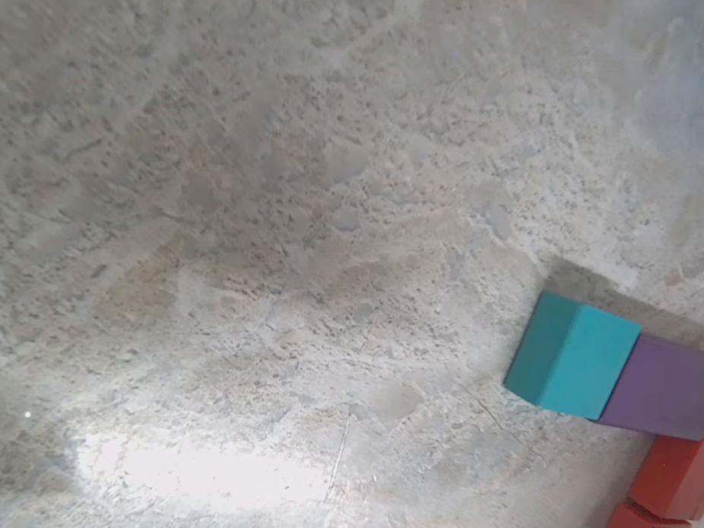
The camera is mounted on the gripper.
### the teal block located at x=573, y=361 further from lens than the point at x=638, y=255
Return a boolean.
False

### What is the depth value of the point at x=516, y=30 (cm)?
Depth: 13.3 centimetres.

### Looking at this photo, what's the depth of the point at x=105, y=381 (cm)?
Approximately 10.4 centimetres.

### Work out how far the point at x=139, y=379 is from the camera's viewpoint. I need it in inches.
I'd estimate 4.2 inches.

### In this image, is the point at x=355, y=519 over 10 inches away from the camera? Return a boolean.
False

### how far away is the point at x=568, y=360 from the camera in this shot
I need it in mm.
I'd estimate 146 millimetres.

